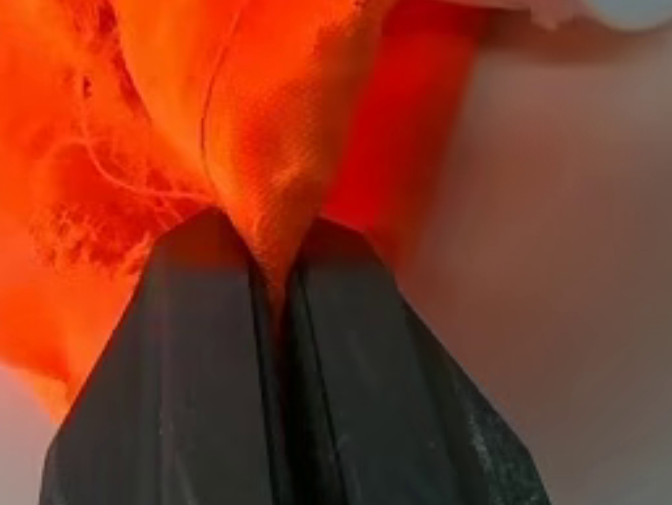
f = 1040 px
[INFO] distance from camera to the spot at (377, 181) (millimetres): 118
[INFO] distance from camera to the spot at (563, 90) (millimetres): 120
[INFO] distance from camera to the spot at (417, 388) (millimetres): 72
